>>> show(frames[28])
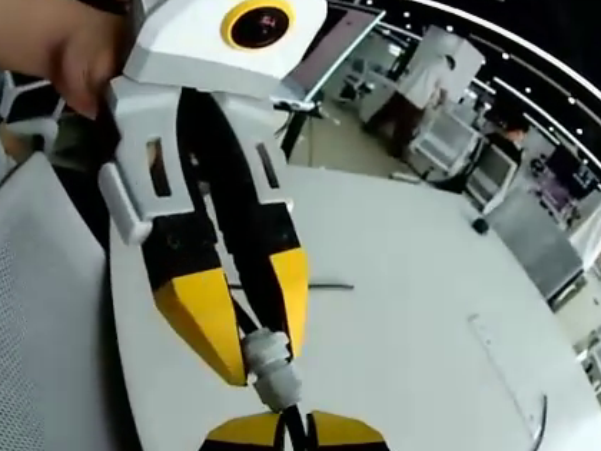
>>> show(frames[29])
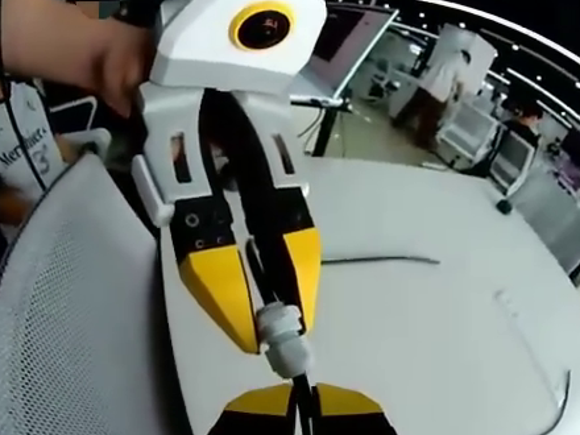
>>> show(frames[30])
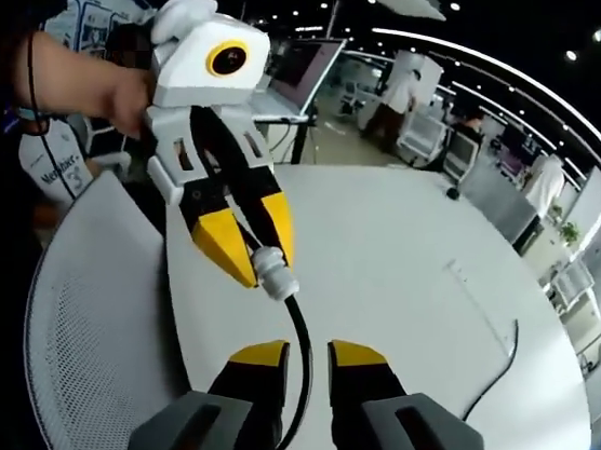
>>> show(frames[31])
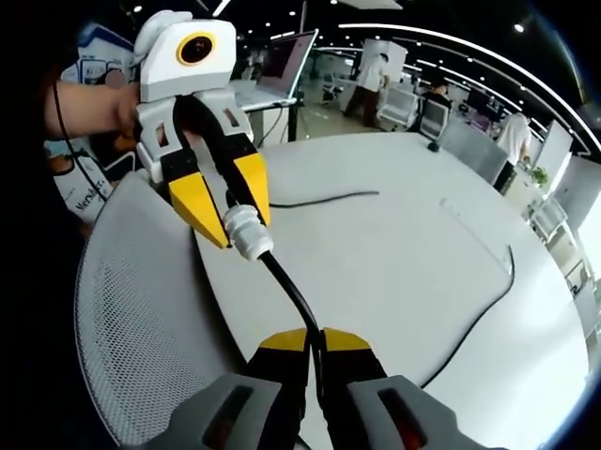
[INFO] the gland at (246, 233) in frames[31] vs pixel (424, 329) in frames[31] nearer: The gland at (246, 233) in frames[31].
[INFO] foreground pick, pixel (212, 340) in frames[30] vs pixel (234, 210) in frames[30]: Pixel (212, 340) in frames[30].
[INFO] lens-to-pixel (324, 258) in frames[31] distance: 315 millimetres.
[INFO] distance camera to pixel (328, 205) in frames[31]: 402 millimetres.
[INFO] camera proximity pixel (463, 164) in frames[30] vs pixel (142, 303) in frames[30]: Pixel (142, 303) in frames[30].
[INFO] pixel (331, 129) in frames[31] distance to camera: 2655 millimetres.
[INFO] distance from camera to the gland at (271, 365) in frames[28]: 102 millimetres.
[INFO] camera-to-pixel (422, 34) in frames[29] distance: 4198 millimetres.
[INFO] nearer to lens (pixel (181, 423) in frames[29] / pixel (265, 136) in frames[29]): Pixel (265, 136) in frames[29].
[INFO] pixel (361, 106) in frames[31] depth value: 2991 millimetres.
